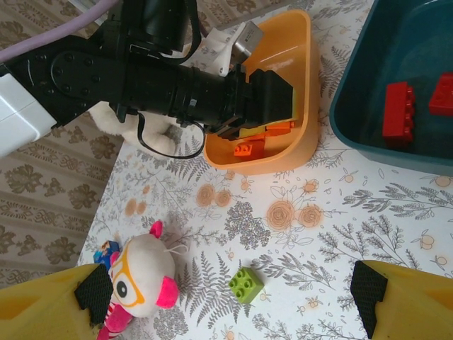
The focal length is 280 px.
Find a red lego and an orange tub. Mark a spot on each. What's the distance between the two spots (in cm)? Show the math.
Red lego: pixel (400, 99), depth ≈ 29.0 cm
Orange tub: pixel (287, 51), depth ≈ 45.6 cm
Offset in the image plane ≈ 14.8 cm
Depth offset = 45.6 - 29.0 = 16.6 cm
Total distance = √(offset in the image plane² + depth offset²) = √(14.8² + 16.6²) = 22.2 cm
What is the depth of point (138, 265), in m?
0.387
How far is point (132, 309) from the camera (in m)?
0.383
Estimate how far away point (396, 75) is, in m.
0.335
